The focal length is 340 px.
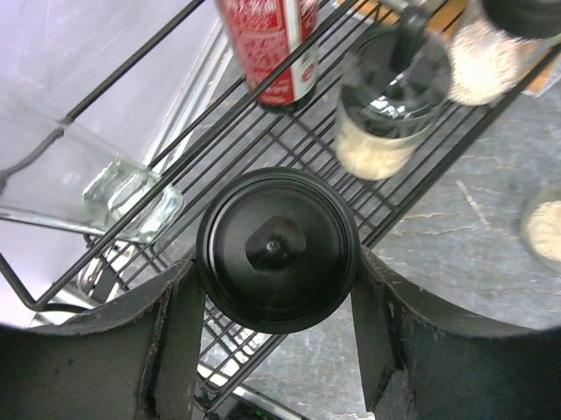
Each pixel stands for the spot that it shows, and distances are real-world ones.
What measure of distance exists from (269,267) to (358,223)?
0.315 meters

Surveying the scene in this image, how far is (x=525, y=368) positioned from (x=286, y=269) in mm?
86

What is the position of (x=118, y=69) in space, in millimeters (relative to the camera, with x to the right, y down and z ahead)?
(-108, -91, 220)

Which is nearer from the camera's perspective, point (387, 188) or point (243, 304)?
point (243, 304)

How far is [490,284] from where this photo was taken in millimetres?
399

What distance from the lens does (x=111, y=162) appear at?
254 millimetres

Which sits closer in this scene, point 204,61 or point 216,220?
point 216,220

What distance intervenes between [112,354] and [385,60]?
7.37 inches

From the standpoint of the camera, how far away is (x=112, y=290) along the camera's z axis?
17.76 inches

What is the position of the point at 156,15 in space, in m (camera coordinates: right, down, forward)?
(-0.163, -0.247, 0.429)

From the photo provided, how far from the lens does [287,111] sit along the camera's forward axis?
29.9 cm

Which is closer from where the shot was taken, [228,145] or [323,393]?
[323,393]

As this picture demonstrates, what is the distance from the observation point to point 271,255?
121 millimetres

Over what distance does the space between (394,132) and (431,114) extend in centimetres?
2.2

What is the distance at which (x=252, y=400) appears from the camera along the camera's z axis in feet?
1.322

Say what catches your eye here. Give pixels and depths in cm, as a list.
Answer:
- black-lidded jar [276, 249]: 12.1 cm

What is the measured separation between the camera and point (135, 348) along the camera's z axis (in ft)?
0.231

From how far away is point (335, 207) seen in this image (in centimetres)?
12.9
